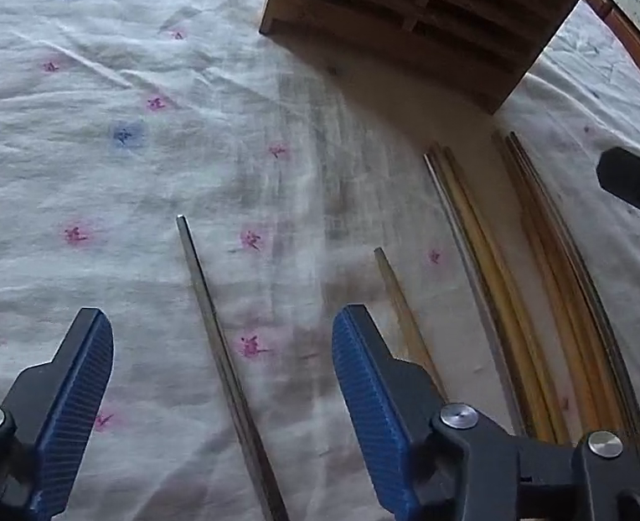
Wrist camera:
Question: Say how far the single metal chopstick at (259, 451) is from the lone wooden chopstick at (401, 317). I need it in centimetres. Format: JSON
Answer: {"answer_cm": 7.6}

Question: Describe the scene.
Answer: Thin metal and wooden sticks lie on a wrinkled white cloth dotted with pink marks and one blue mark. Some sticks are grouped on the right, while others lie apart. A brown wooden object sits at the top, and blue-padded gripper fingers reach in from the bottom.

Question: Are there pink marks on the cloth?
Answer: Yes, several pink marks are scattered across the cloth.

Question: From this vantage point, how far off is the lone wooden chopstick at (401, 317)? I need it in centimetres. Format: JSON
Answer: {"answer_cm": 19.7}

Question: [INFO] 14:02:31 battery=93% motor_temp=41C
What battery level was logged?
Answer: The logged battery level was 93%.

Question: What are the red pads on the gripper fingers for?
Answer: The pads are blue, not red.

